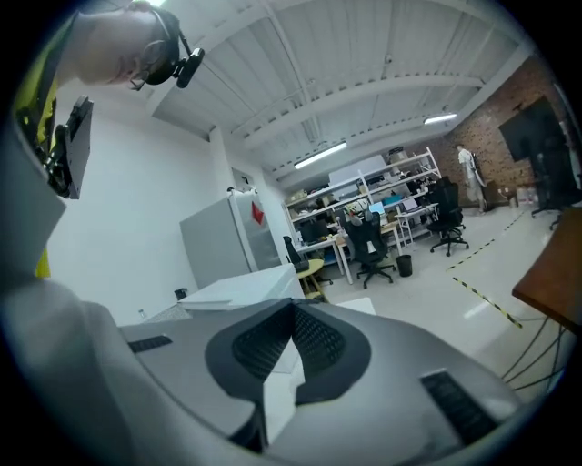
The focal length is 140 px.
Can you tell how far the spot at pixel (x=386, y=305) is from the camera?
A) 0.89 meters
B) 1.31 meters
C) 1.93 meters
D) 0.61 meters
B)

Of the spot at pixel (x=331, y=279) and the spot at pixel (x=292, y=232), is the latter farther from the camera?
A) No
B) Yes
B)

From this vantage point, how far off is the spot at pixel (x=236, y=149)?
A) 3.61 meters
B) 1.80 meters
B)

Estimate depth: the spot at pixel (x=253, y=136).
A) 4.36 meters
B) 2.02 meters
B)

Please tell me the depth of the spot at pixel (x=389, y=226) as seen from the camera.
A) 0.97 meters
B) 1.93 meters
B)

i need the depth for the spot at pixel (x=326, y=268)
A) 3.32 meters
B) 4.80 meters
A)

